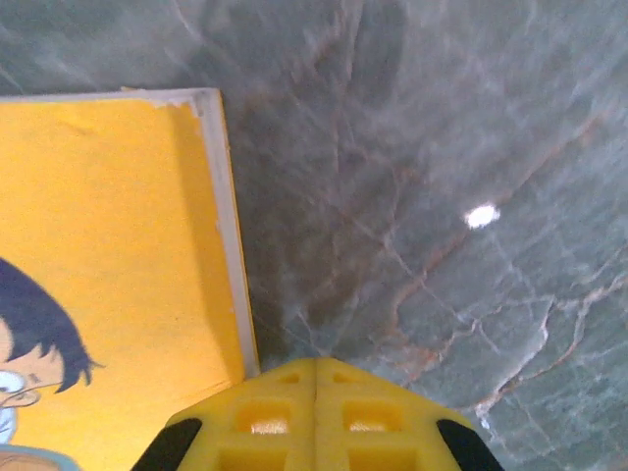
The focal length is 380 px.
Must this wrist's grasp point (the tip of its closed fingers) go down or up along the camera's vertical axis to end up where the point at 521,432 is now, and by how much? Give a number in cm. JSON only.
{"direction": "down", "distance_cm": 2.3}

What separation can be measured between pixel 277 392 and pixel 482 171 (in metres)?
0.06

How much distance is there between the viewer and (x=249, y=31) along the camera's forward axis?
0.07 meters

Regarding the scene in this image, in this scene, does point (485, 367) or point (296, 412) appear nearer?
point (296, 412)

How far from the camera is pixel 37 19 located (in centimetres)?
6.6

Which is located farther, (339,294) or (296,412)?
(339,294)

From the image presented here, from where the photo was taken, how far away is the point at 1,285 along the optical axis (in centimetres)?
7.6

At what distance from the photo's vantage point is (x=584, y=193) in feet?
0.26

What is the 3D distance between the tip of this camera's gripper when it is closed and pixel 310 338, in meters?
0.009

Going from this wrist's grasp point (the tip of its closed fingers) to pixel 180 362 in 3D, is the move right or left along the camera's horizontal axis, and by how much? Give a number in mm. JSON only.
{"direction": "left", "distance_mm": 32}

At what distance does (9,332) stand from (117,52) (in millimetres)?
62

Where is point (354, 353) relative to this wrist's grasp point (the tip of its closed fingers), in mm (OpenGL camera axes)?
(9, 4, -4)

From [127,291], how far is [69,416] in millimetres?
39

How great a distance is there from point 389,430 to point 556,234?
0.181ft

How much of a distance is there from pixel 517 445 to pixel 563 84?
0.10 metres

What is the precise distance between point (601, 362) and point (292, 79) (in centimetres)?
10.5

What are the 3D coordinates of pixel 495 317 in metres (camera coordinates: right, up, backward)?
(0.043, -0.021, -0.093)

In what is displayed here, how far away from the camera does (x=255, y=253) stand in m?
0.09

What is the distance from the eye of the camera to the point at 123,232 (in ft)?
0.25

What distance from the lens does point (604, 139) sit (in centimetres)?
7.5

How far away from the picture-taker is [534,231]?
3.28 inches

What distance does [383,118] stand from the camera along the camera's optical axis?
73 mm

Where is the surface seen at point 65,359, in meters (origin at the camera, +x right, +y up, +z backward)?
(-0.056, -0.028, -0.084)

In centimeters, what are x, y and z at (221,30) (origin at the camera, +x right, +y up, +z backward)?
(-1.7, 3.5, -6.7)

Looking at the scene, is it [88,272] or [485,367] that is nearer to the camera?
[88,272]
